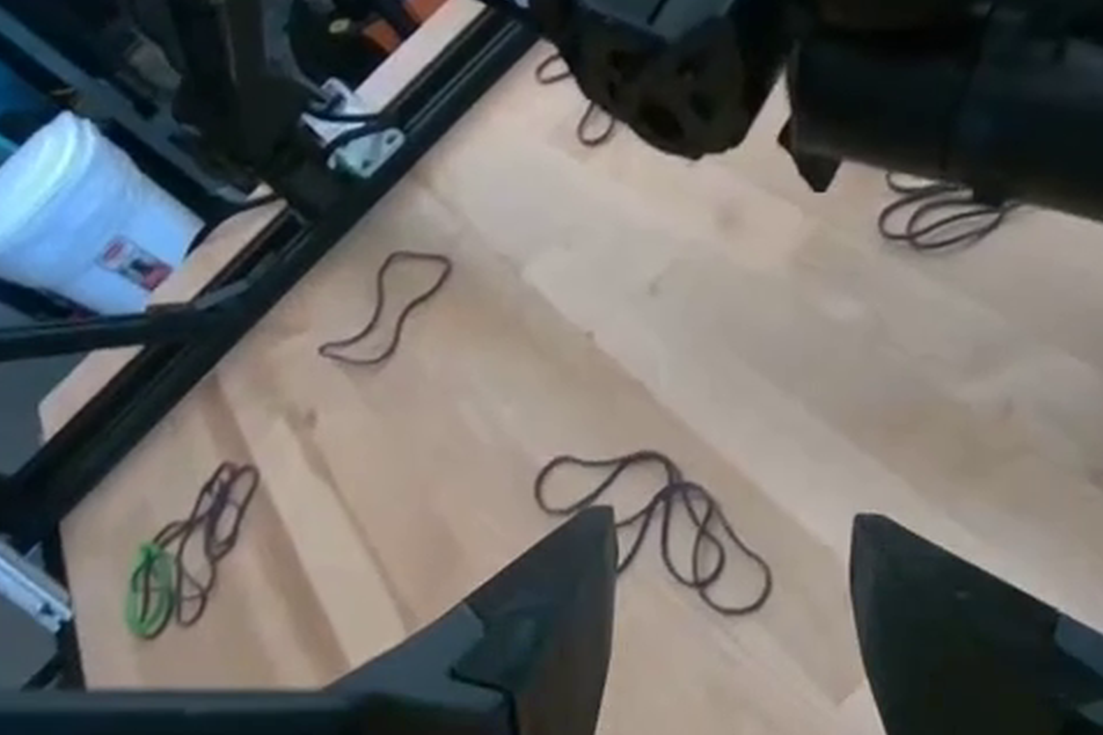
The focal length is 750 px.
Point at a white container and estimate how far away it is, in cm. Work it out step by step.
Location: (66, 228)
Opposite edges: (28, 284), (133, 166)
Apparent size = sqrt((133 - 28)^2 + (284 - 166)^2) = 158 px
Physical size ≈ 40.2 cm
Depth = focal length * physical size / apparent size = 750 * 40.2 / 158 = 190.8 cm
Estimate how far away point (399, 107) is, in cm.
66.9
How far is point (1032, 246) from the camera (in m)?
0.373
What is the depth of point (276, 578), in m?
0.490
